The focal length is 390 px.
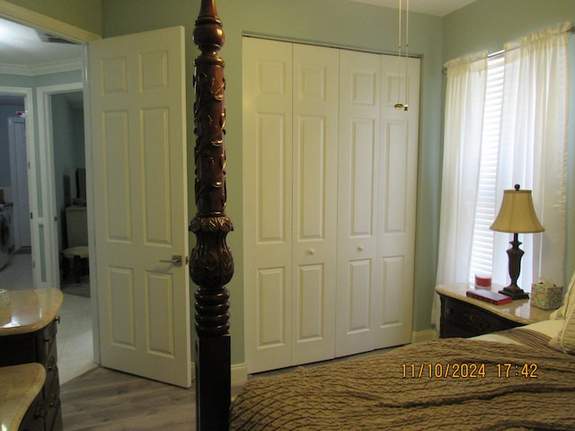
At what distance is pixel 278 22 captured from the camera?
2.56 metres

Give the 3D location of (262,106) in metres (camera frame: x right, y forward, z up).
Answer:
(-0.17, 2.60, 0.74)

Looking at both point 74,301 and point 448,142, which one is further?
point 74,301

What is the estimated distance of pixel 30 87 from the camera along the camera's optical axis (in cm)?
405

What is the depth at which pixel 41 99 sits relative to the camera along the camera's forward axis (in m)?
4.04

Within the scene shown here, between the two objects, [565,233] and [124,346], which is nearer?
[565,233]

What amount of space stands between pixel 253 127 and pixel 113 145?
3.05 feet

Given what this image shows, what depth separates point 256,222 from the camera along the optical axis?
8.69 ft

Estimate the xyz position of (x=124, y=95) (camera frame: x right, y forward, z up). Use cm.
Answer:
(-105, 249, 77)

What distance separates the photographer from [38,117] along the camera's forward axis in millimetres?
4035

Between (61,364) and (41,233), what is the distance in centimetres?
183

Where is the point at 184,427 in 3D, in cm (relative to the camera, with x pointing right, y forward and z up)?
(-57, 213, -118)

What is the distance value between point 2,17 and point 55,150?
10.3 ft

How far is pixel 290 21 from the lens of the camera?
8.49 ft

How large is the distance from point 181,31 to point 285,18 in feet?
2.31

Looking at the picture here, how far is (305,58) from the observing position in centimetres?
268

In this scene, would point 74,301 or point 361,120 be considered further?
point 74,301

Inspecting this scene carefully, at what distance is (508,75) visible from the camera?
2410mm

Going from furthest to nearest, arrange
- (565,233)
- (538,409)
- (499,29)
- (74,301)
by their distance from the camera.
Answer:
1. (74,301)
2. (499,29)
3. (565,233)
4. (538,409)

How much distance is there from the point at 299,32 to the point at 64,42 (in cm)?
208

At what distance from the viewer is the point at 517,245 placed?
225 centimetres

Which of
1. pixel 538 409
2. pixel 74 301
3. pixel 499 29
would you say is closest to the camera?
pixel 538 409

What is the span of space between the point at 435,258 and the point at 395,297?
1.54ft
